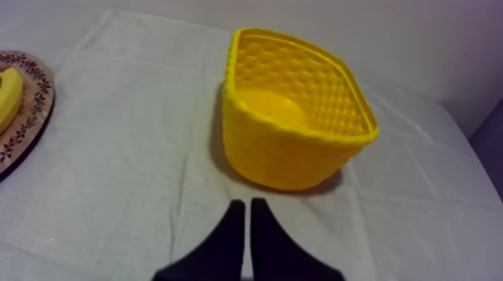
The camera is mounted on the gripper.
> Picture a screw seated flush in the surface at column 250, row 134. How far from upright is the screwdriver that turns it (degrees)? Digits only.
79
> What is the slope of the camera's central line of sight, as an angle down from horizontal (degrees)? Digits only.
43
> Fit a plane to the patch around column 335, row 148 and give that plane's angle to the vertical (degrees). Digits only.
5
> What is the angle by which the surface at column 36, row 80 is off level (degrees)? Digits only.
4
